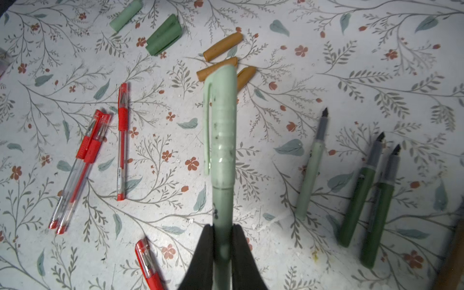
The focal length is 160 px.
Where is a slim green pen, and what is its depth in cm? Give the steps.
Location: (380, 207)
Endpoints: (365, 266), (397, 145)
Size in pixels = √((397 - 365)² + (266 - 145)²) = 125 px
Real size ≈ 12.3 cm
Depth = focal length · real size / size in pixels = 160 · 12.3 / 125 = 15.7 cm
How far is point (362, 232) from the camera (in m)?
0.170
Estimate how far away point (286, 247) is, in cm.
17.4
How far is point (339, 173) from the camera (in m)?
0.184
